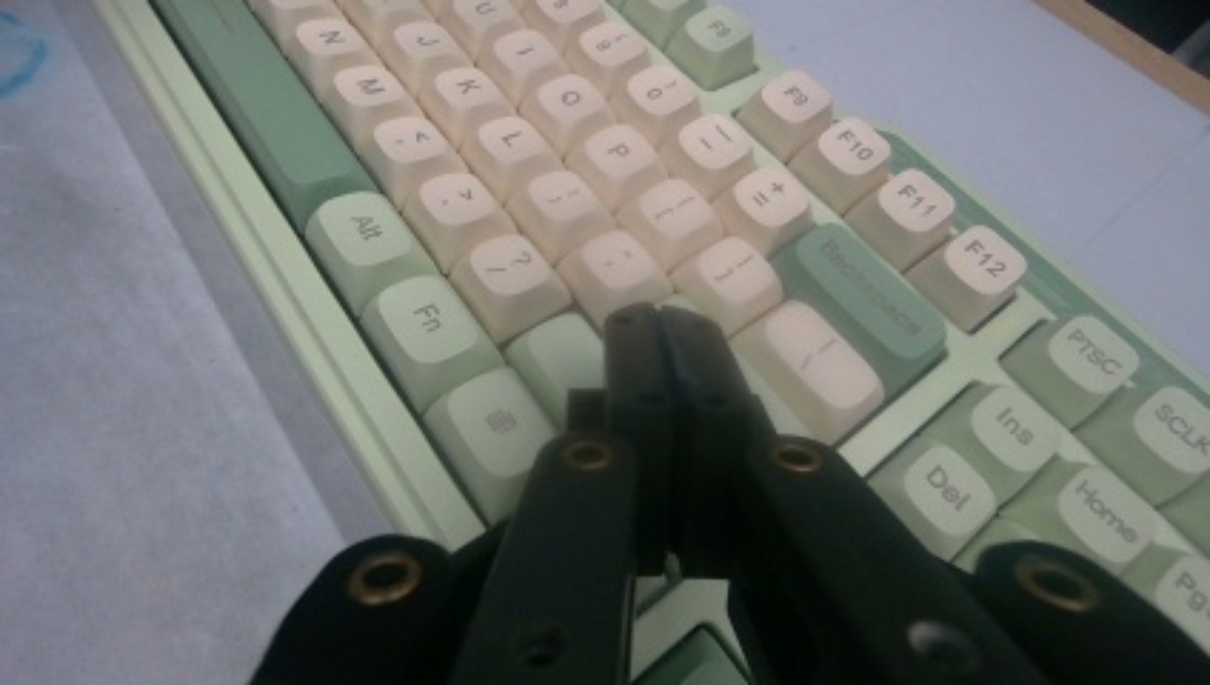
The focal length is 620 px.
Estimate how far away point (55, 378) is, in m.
0.119
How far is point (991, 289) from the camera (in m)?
0.127
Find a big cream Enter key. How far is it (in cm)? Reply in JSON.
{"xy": [806, 361], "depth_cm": 11.6}
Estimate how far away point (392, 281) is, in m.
0.114
